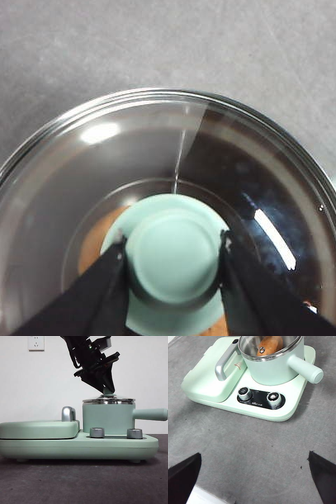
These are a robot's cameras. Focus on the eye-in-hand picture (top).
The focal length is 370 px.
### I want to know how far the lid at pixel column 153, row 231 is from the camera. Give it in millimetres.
116 millimetres.

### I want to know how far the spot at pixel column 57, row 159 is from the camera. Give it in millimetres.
173 millimetres.

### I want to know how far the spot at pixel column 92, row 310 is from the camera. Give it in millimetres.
83 millimetres.

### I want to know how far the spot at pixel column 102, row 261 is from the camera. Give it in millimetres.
102 millimetres.

